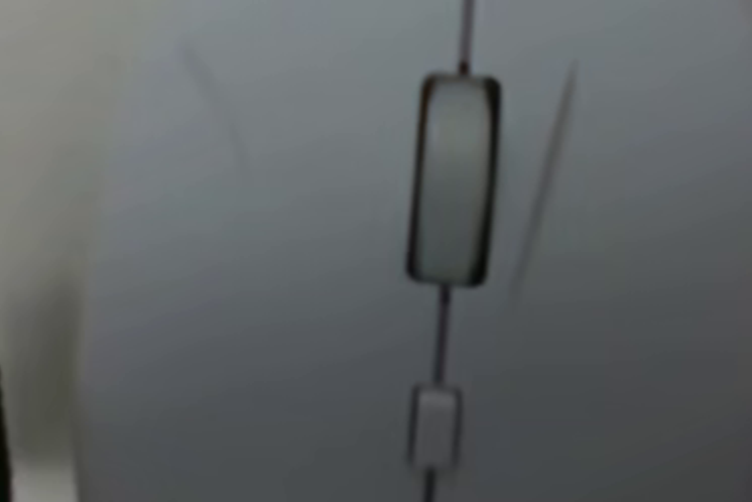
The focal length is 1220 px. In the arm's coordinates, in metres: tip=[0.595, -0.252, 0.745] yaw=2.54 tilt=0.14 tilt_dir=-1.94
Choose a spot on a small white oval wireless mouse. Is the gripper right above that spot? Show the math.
Small white oval wireless mouse: at (442, 253)
Where the gripper would land: (380, 398)
Gap right in the image ≈ 0.003 m
Gap up in the image ≈ 0.022 m
Image right, in the arm's axes = (cos(yaw), sin(yaw)) = (cos(2.54), sin(2.54)) = (-0.824, 0.566)
Image up, in the arm's axes = (-sin(yaw), cos(yaw)) = (-0.566, -0.824)
Move = gap right × image right + gap up × image up = 0.003 × (-0.824, 0.566) + 0.022 × (-0.566, -0.824) = (-0.015, -0.016) m
New position = tip + move = (0.595, -0.252) + (-0.015, -0.016) = (0.580, -0.268) m
Distance to move = √((-0.015)² + (-0.016)²) = 0.022 m
Lined up (within 0.02 m)? 0.022 ≥ 0.02, so no
